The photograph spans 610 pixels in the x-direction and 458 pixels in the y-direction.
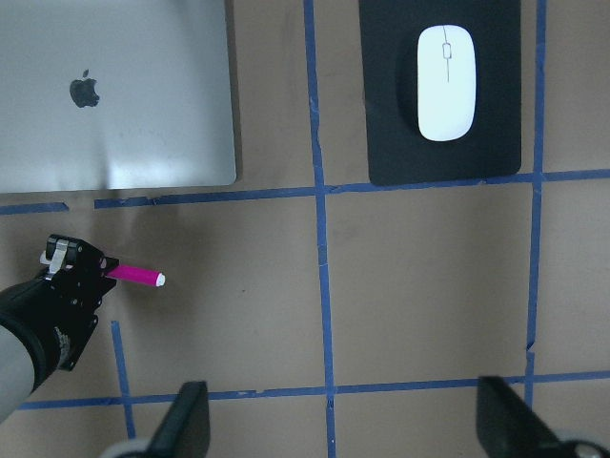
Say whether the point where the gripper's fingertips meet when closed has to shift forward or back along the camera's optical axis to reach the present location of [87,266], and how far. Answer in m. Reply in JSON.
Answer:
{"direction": "forward", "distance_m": 0.239}

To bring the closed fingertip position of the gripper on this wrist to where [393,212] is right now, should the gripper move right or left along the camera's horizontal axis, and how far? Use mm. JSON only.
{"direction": "right", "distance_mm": 81}

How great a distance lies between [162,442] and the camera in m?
0.110

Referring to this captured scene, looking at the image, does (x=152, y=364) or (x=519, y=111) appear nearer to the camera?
(x=519, y=111)

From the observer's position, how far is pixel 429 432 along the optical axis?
54.2cm

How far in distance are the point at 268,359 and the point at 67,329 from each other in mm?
238

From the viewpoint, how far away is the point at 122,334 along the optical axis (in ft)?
1.705

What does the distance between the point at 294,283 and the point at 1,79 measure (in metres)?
0.381

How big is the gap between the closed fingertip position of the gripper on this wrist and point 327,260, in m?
0.344

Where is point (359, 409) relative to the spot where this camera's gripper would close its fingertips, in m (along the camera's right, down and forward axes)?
(0.049, 0.164, 0.377)

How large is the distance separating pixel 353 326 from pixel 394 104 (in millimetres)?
255

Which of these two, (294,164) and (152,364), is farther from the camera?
(152,364)

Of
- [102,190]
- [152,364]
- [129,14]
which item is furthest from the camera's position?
[152,364]

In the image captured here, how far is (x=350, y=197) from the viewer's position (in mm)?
489

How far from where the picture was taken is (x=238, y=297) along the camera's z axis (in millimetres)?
511

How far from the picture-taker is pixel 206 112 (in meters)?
0.467

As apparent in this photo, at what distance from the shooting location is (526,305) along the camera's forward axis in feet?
1.681

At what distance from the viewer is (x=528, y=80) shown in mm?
466

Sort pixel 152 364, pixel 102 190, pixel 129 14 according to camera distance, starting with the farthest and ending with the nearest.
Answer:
1. pixel 152 364
2. pixel 102 190
3. pixel 129 14

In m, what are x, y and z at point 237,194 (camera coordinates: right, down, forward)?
(-0.081, -0.035, 0.489)

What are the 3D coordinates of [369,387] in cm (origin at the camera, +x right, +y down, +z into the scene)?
(7.1, 19.5, 53.1)

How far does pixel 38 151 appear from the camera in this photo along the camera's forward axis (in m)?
0.474

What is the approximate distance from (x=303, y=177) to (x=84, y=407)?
38.9cm

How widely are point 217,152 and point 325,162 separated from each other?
117 mm

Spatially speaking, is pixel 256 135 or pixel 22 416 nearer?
pixel 256 135

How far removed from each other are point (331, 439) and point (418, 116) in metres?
0.398

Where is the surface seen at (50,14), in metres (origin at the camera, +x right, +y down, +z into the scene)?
(-0.267, -0.217, 0.450)
